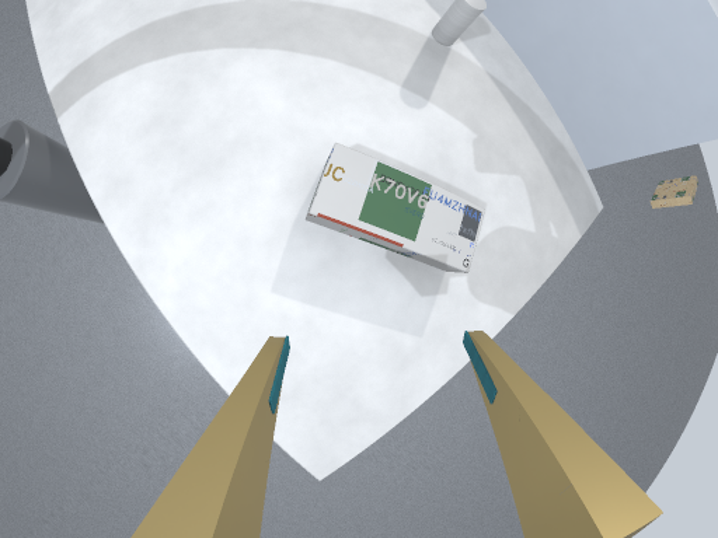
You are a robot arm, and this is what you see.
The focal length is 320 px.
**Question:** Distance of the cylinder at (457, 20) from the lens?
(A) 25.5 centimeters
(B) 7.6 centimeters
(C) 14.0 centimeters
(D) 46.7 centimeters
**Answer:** A

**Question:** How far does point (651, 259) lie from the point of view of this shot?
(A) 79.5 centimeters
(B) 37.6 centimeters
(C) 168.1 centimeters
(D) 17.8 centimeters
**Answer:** C

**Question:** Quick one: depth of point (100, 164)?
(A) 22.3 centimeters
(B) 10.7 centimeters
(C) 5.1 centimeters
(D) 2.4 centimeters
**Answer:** A

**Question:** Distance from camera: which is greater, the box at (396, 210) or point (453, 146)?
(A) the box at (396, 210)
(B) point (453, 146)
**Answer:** B

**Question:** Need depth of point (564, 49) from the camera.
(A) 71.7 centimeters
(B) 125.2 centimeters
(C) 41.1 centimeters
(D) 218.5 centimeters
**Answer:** C

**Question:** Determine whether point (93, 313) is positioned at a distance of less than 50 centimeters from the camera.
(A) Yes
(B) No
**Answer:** B

